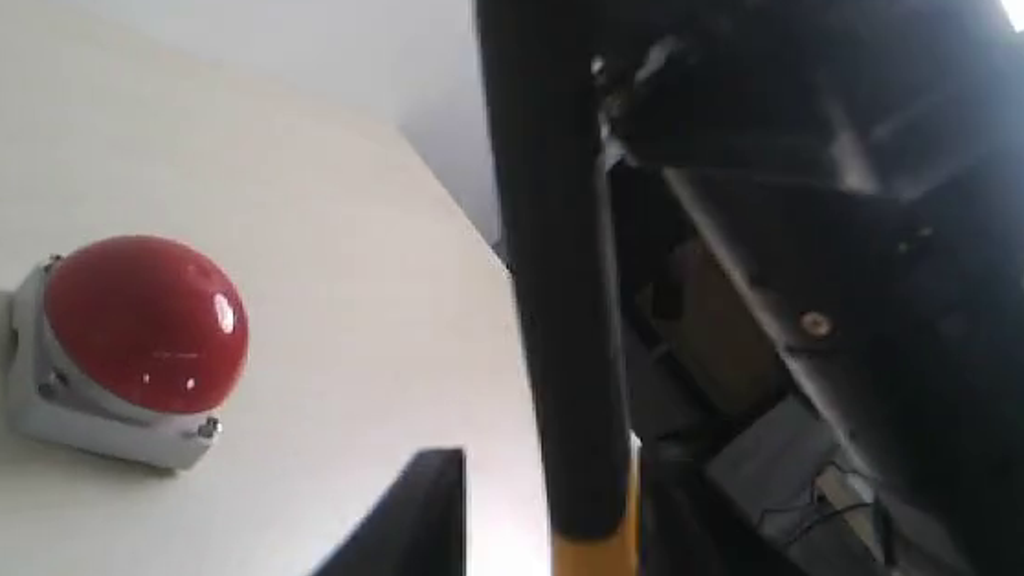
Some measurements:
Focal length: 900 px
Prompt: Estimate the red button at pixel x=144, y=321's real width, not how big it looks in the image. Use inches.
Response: Close to 4.0 inches.

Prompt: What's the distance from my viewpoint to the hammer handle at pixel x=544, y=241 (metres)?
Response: Depth: 0.106 metres.

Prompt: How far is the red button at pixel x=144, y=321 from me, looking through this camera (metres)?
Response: I'd say 0.377 metres.

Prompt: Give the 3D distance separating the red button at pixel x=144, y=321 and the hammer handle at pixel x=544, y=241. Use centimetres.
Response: Approximately 31.8 centimetres.

